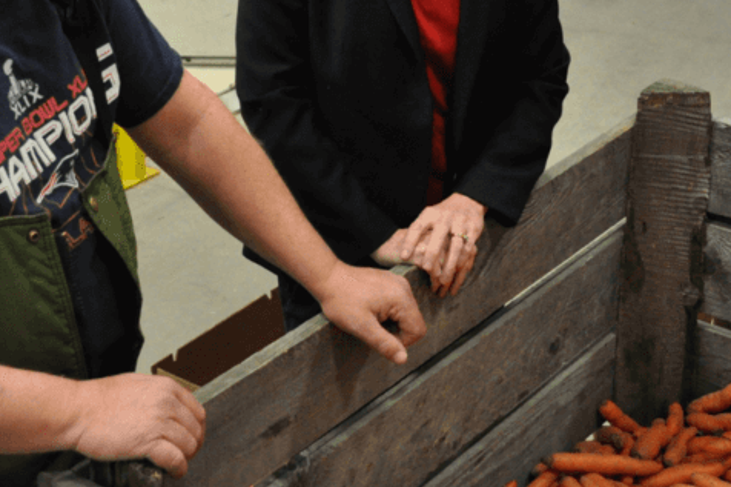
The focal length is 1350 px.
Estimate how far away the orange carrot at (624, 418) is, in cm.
248.8
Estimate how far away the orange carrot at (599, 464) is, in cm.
234.4
